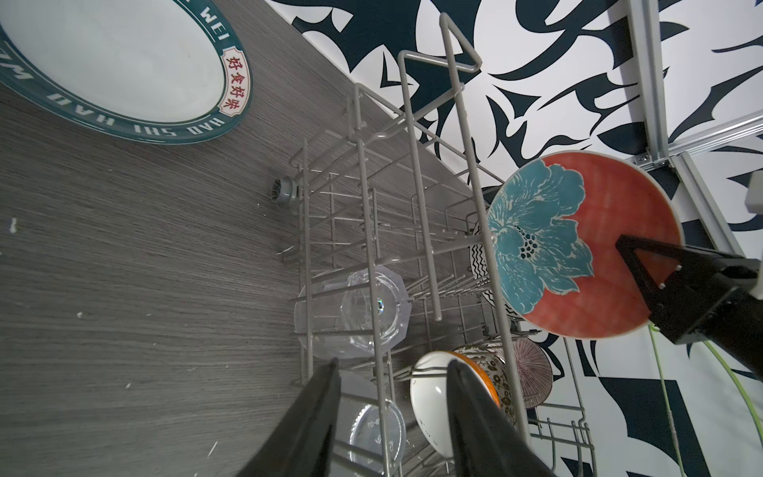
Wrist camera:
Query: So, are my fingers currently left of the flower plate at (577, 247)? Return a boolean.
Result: true
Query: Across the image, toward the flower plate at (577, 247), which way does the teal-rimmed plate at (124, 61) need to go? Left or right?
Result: right
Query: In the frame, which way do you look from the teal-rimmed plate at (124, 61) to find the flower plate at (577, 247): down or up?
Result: down
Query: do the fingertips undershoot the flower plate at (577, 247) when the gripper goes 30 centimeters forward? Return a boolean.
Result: false
